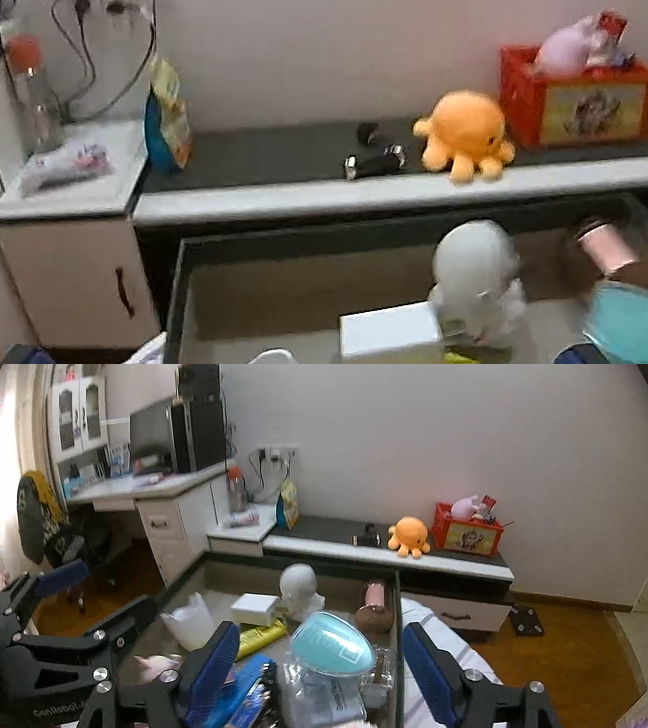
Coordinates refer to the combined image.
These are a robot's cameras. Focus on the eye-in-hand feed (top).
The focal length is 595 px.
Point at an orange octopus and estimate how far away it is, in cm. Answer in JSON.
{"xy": [463, 132], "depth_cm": 108.6}
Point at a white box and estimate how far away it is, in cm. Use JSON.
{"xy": [388, 344], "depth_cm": 29.1}
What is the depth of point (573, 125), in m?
1.169
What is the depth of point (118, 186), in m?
1.094
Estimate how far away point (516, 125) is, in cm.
126.0
